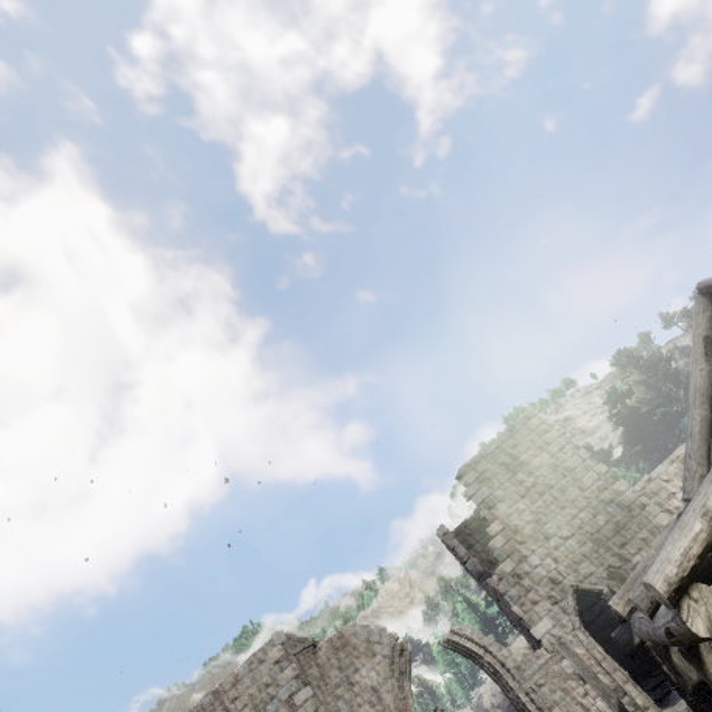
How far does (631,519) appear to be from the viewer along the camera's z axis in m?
16.9

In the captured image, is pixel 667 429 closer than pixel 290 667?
No

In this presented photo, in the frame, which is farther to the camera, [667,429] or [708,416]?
[667,429]

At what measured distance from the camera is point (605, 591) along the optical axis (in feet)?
51.9

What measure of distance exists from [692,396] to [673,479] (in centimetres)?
885

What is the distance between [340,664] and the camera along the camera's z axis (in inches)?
663

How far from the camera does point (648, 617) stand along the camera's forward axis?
7.74 metres

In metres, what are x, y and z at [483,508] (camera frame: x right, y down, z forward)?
(4.86, 5.91, 18.56)

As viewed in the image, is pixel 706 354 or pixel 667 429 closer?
pixel 706 354

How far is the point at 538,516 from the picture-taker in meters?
17.8

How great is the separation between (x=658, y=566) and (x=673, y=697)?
1392cm

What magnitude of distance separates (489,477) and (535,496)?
1.78 metres

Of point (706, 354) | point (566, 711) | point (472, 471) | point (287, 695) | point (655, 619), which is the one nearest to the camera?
point (655, 619)

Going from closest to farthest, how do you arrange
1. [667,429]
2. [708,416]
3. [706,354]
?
[708,416] < [706,354] < [667,429]

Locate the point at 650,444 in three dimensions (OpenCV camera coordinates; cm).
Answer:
(2947, 923, 4965)

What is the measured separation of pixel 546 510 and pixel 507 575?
2787mm

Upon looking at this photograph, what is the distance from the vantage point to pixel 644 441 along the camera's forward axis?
5004cm

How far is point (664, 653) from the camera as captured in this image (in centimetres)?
904

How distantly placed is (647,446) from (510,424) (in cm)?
3808

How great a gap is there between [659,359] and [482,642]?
4261cm

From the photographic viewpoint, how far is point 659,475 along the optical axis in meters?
18.5

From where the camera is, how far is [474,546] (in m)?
23.1

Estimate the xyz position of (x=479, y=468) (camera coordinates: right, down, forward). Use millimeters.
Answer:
(4901, 4585, 19550)
